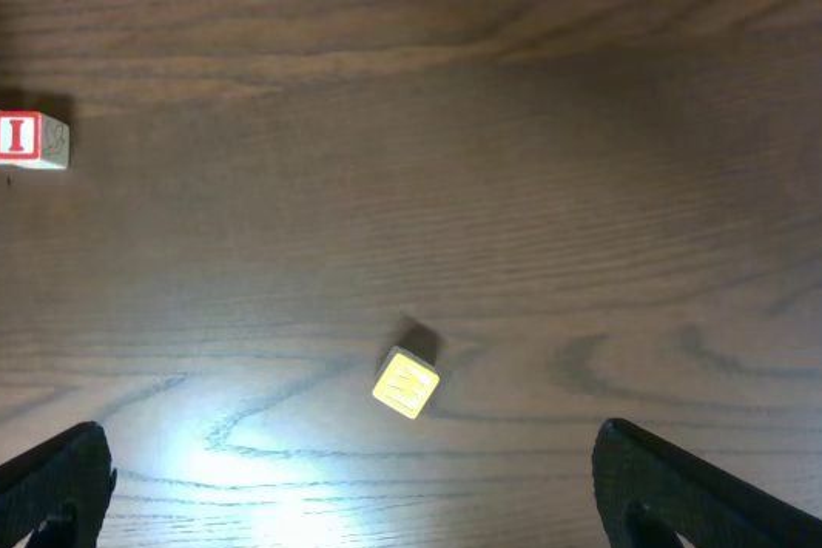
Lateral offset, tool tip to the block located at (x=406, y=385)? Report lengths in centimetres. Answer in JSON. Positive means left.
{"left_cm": -3.5}

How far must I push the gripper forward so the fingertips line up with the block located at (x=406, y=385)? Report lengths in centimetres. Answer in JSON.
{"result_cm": 17.1}

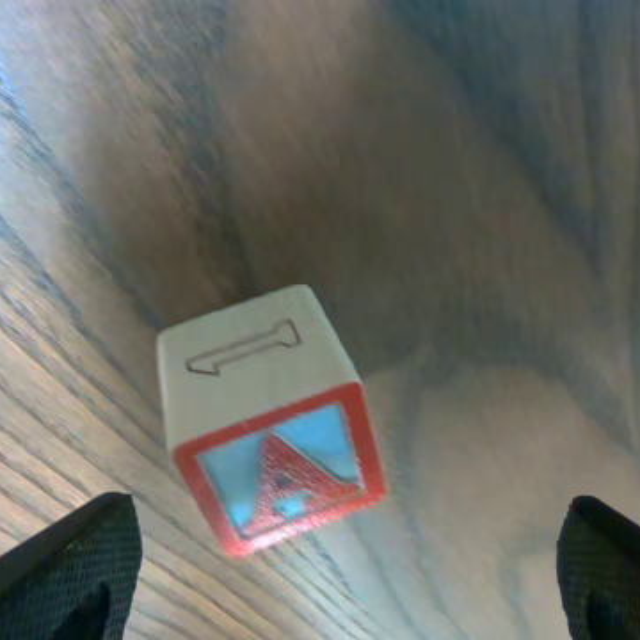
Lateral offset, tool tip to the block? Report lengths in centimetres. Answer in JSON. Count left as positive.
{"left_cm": 1.0}

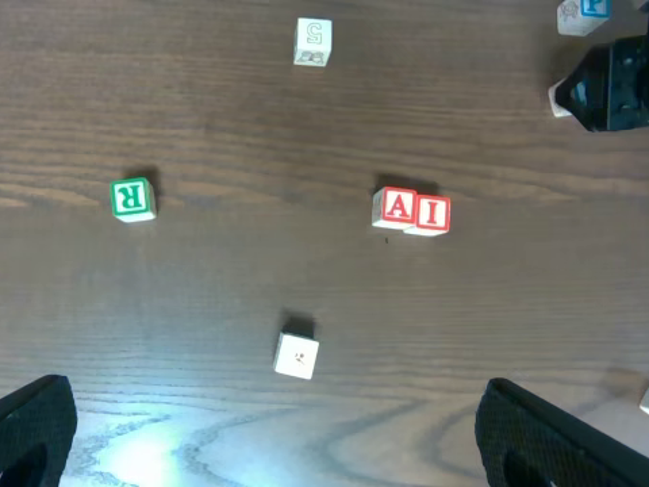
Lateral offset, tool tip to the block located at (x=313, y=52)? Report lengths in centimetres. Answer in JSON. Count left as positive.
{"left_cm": -3.6}

